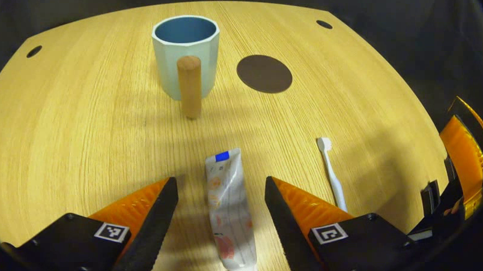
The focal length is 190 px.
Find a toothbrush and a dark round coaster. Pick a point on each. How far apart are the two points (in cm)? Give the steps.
Toothbrush: pixel (325, 144), depth: about 20.8 cm
Dark round coaster: pixel (264, 72), depth: about 28.6 cm
Gap across the image: about 12.9 cm
Depth gap = 28.6 - 20.8 = 7.8 cm
Straight-line distance = sqrt(gap across the image^2 + depth gap^2) = sqrt(12.9^2 + 7.8^2) = 15.1 cm
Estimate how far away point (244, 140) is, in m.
0.215
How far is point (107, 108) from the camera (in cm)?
22.3
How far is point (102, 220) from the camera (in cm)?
7.5
